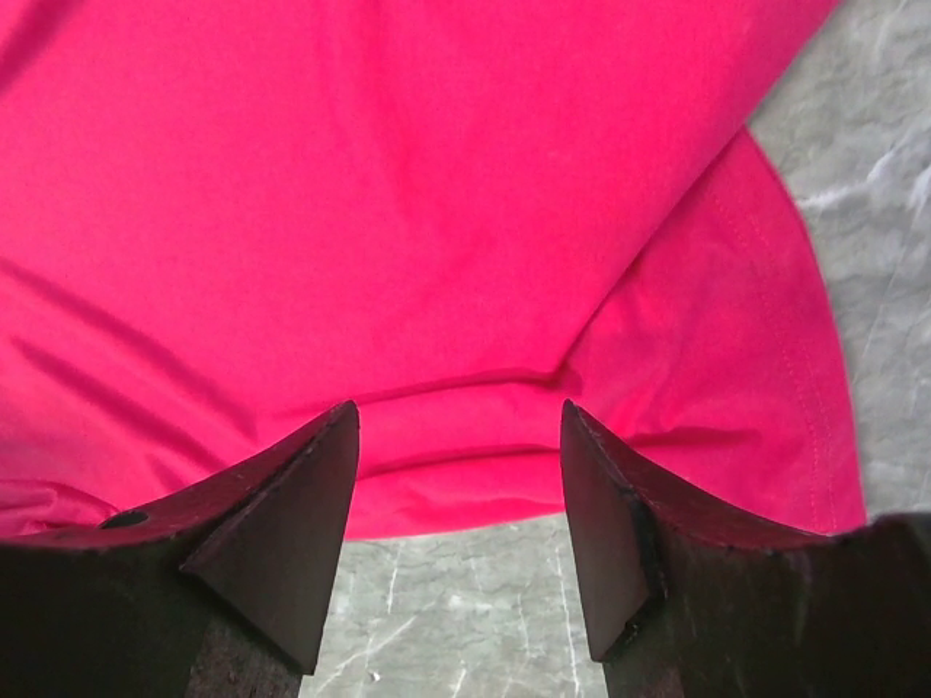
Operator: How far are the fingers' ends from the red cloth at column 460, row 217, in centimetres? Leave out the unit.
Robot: 11.0
